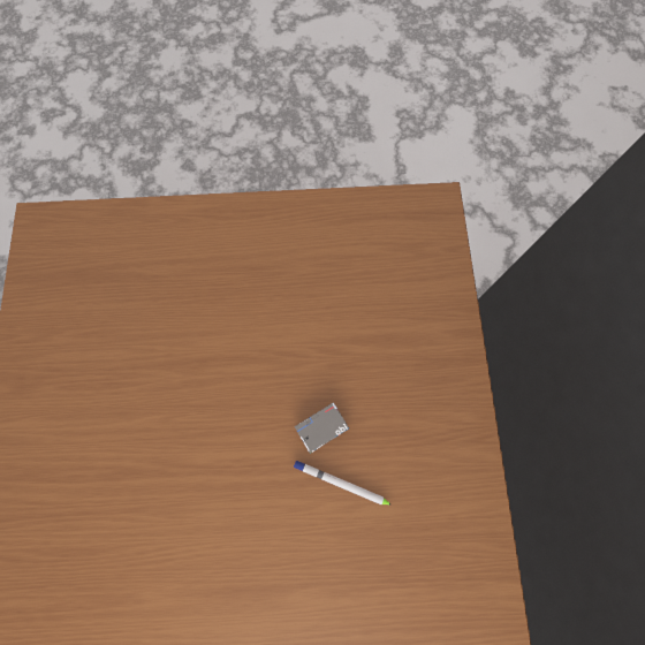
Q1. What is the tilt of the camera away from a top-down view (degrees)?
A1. 16 deg.

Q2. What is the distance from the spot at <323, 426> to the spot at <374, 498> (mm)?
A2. 119 mm.

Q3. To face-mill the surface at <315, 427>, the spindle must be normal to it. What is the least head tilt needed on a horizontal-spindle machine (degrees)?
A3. 90 deg.

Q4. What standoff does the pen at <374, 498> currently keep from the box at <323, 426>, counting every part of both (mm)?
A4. 16 mm.

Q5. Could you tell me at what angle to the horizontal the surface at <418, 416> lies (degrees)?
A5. 0 deg.

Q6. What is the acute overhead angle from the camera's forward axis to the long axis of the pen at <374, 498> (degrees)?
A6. 67 deg.

